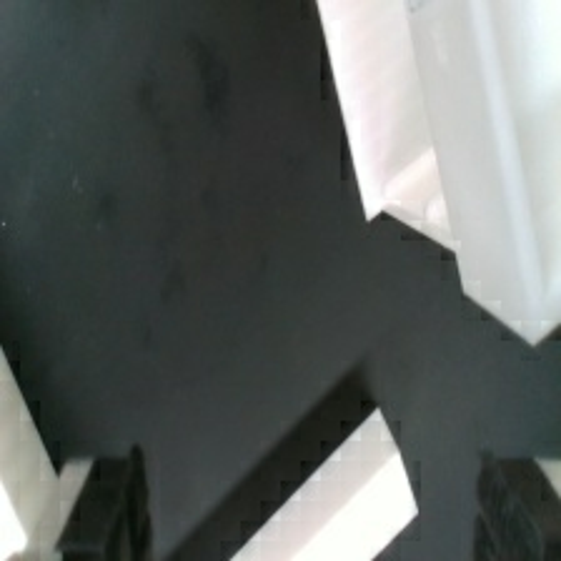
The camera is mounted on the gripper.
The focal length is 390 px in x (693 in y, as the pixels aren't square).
Any idea how far the point at (251, 334) is from the point at (391, 219)?
(a) 15.5 cm
(b) 30.4 cm
(c) 59.6 cm
(d) 7.9 cm
(d)
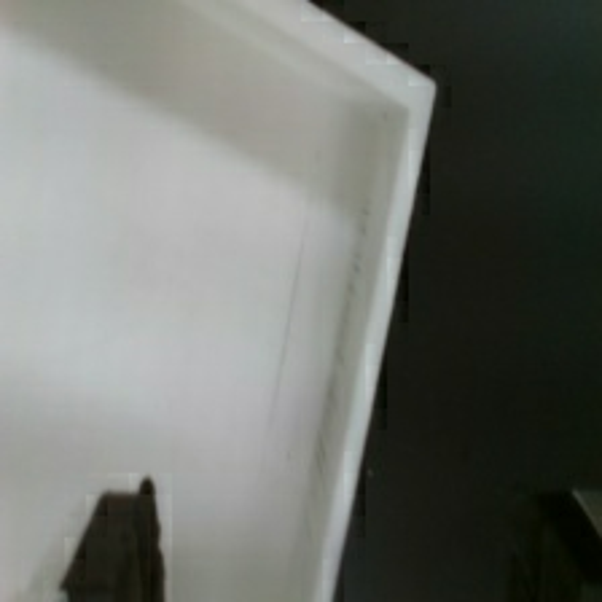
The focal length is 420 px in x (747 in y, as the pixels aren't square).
Any idea how far the point at (544, 65) is from the point at (536, 81)? Give it in cm.
0.4 cm
